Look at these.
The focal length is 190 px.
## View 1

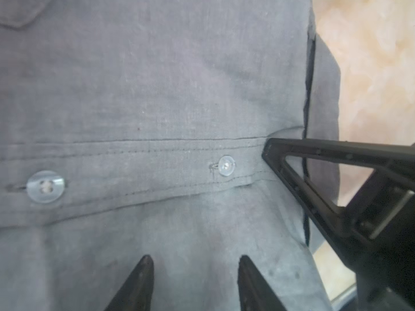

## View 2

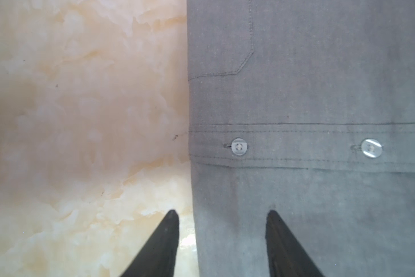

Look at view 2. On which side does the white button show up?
Right
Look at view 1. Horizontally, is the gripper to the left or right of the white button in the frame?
Right
